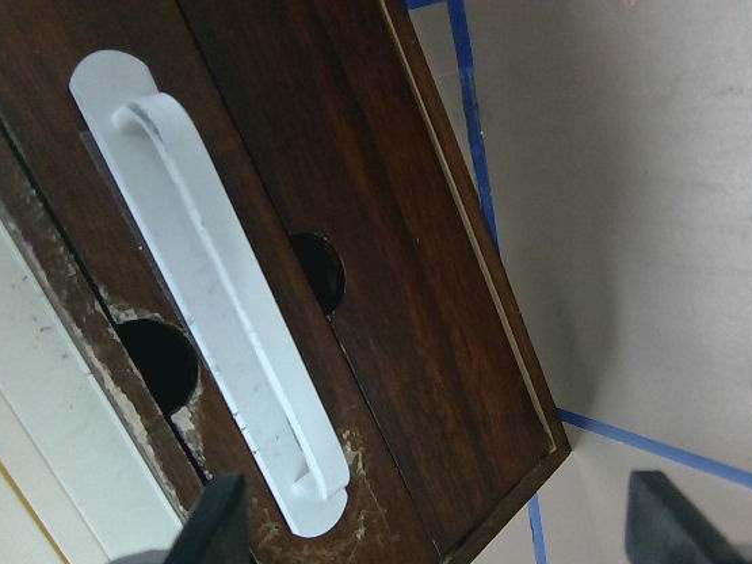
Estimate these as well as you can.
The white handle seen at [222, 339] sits 11.0 centimeters from the gripper's fingertips.
